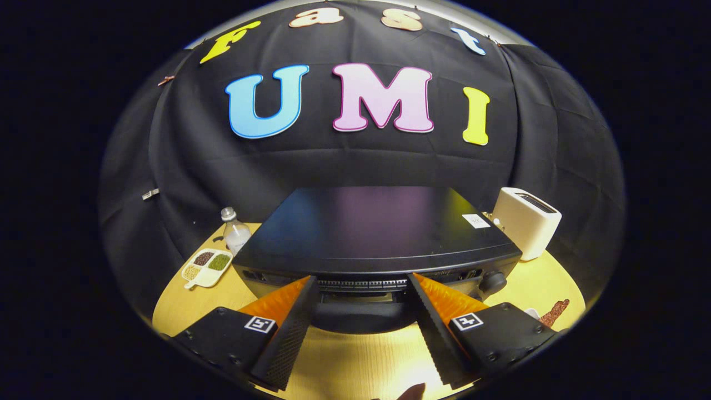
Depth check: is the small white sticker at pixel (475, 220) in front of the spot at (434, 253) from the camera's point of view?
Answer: no
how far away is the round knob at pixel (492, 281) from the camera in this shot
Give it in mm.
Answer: About 146 millimeters.
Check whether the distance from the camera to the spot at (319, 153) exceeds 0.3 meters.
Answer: yes
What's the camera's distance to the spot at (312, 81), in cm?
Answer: Roughly 45.0 centimeters.
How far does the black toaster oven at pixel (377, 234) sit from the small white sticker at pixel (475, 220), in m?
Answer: That's roughly 0.132 meters.
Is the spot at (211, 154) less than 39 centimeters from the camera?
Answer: no
